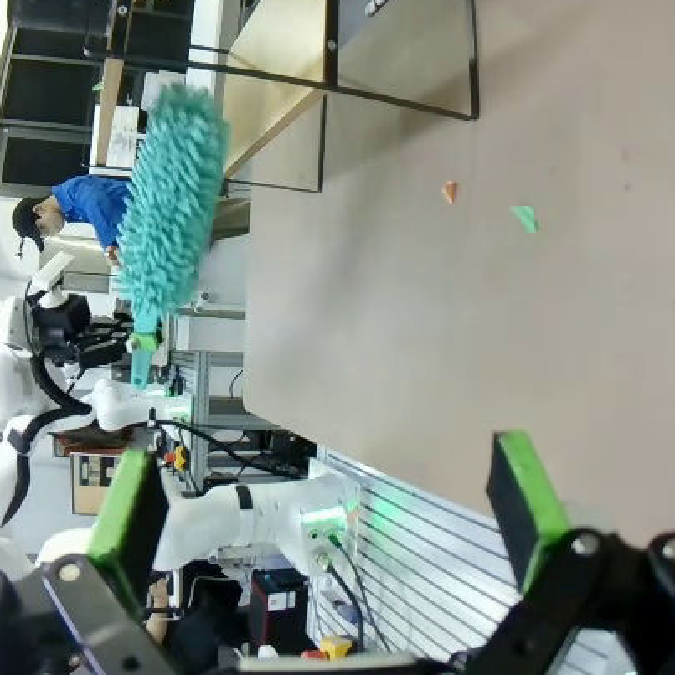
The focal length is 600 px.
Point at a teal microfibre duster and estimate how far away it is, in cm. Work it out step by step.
Position in the image: (176, 185)
Opposite edges: (129, 202), (212, 222)
Apparent size = sqrt((212 - 129)^2 + (222 - 202)^2) = 85 px
True size ≈ 9.9 cm
Distance from the camera = focal length * true size / apparent size = 600 * 9.9 / 85 = 69.9 cm
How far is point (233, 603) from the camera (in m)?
2.483
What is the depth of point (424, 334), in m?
0.613
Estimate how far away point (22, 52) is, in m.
4.829
